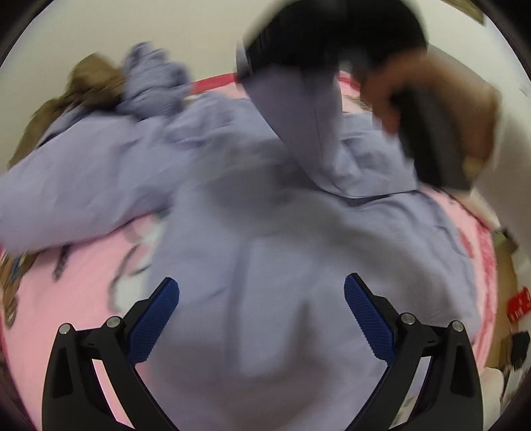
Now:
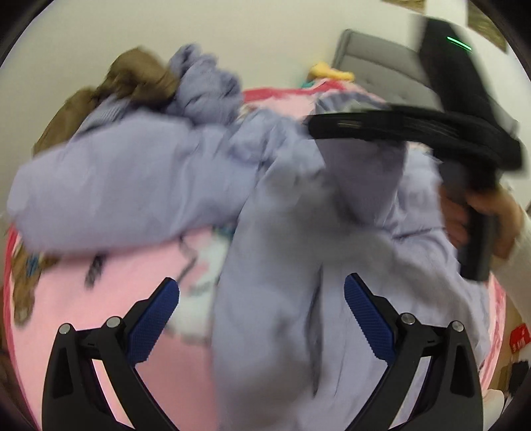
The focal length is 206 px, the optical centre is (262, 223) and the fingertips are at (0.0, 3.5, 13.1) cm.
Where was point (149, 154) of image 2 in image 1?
[93, 152]
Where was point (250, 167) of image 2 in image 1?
[188, 149]
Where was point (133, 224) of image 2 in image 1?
[82, 218]
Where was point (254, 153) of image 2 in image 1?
[192, 136]
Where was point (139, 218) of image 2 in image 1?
[87, 212]
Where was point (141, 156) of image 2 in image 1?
[86, 155]
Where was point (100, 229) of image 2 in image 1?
[57, 226]
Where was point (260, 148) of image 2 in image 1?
[199, 130]
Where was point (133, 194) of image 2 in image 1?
[81, 190]
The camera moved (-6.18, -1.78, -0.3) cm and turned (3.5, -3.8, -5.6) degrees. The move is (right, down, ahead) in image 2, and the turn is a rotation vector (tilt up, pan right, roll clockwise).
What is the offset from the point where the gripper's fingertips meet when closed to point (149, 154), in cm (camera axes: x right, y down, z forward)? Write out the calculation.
Same point in image 1: (93, 152)
Lens distortion: too large to triangulate
Depth ≈ 20.4 cm
Right of the camera ≈ -13.2 cm
Down from the camera ≈ -8.0 cm
From the fingertips = (right, down, depth) - fingertips = (-13.2, -8.0, 20.4) - (0.0, 3.5, 13.1) = (-13.2, -11.5, 7.3) cm
Would the fingertips close on that exact spot? no
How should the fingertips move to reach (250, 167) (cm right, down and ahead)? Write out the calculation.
Same point in image 1: (188, 149)
Lens distortion: too large to triangulate
Depth ≈ 28.9 cm
Right of the camera ≈ -1.7 cm
Down from the camera ≈ -8.1 cm
From the fingertips = (right, down, depth) - fingertips = (-1.7, -8.1, 28.9) - (0.0, 3.5, 13.1) = (-1.7, -11.6, 15.8) cm
Would the fingertips close on that exact spot? no
